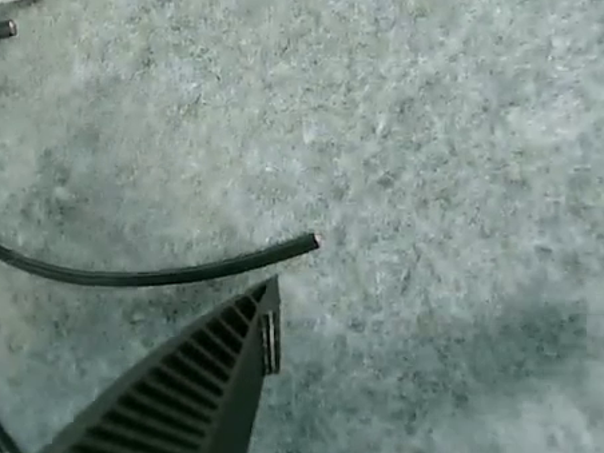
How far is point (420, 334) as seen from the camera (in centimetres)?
14.4

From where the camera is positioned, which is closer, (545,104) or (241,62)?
(545,104)

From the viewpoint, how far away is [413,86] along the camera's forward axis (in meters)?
0.156

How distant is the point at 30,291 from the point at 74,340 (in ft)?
0.073

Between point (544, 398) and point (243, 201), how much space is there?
0.289ft

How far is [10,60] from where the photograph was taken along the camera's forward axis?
203mm

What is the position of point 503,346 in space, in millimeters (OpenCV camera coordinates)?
(46, 27, 138)

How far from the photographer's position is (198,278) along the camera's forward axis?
0.538 ft

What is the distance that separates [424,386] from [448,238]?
0.035 meters

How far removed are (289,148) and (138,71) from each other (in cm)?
5.8

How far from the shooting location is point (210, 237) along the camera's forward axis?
0.544 feet

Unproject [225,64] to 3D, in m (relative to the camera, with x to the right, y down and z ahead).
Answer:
(-0.022, -0.047, 0.175)

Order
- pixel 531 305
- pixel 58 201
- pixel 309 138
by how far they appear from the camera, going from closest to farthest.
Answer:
pixel 531 305 → pixel 309 138 → pixel 58 201

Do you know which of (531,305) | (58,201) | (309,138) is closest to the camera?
(531,305)

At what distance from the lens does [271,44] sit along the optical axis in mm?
172

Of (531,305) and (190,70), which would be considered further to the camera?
(190,70)

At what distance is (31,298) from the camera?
7.10 inches

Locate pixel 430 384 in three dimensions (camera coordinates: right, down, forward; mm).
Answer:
(30, 37, 141)

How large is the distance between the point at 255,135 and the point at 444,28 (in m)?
0.058

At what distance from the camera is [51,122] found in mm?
191

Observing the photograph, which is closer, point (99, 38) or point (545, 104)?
point (545, 104)

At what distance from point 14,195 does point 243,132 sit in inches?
3.09

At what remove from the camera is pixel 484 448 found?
135mm
